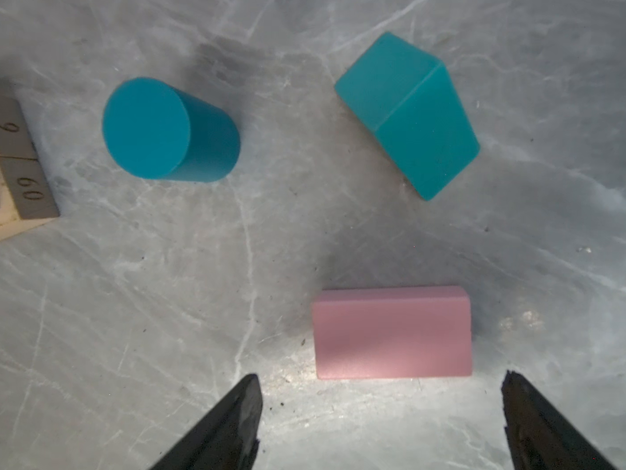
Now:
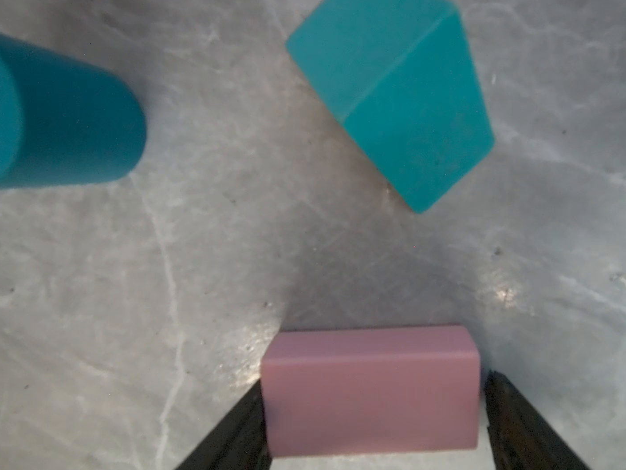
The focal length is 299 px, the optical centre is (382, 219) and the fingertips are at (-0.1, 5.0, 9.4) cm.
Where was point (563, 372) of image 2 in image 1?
[545, 327]
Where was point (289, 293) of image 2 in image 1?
[332, 260]
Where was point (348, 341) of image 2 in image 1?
[375, 293]
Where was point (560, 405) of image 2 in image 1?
[544, 356]
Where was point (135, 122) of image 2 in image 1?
[235, 140]
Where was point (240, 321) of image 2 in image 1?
[296, 282]
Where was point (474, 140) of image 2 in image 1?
[464, 147]
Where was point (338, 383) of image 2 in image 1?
[369, 318]
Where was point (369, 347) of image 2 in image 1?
[391, 295]
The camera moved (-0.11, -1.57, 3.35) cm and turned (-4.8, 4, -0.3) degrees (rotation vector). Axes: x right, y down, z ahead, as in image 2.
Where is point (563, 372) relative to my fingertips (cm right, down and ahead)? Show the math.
Match in image 1: (545, 327)
Lens distortion: small
Corrected for the turn = (545, 327) rotated by (4.8, -4, 0.3) degrees = (515, 297)
Parallax in y = 297 − 372 = -75 px
Pixels from centre = 297 − 219 = 78 px
Depth = (focal length × move down − pixels from centre × move ahead) / parallax = (299 × (-1.57) − 78 × 3.35) / (-75) = (-469.43 − 261.3) / (-75) = -730.73 / (-75) = 9.7 cm
Right of the camera ≈ 5.9 cm
Down from the camera ≈ 4.7 cm
Offset = (right, down, depth) − fingertips = (5.9, 4.7, 9.7) − (-0.1, 5.0, 9.4) = (6.0, -0.3, 0.3) cm
Would closing now pinch that exact spot? no
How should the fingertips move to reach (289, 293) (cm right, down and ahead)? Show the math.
Match in image 1: (332, 260)
Lens distortion: small
Corrected for the turn = (332, 260) rotated by (4.8, -4, 0.3) degrees = (311, 235)
Parallax in y = 235 − 293 = -58 px
Pixels from centre = 235 − 219 = 16 px
Depth = (focal length × move down − pixels from centre × move ahead) / parallax = (299 × (-1.57) − 16 × 3.35) / (-58) = (-469.43 − 53.6) / (-58) = -523.03 / (-58) = 9.0 cm
Right of the camera = (x − centre x) × depth / focal length = (289 − 382) × 9.0 / 299 = -2.8 cm
Down from the camera = (y − centre y) × depth / focal length = (293 − 219) × 9.0 / 299 = 2.2 cm
Offset = (right, down, depth) − fingertips = (-2.8, 2.2, 9.0) − (-0.1, 5.0, 9.4) = (-2.7, -2.8, -0.4) cm
Would closing now pinch that exact spot? no
